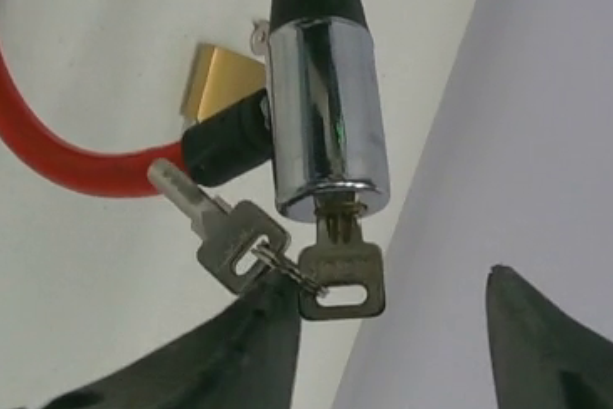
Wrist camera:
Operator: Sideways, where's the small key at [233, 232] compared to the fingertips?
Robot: Maybe 1.4 inches to the left.
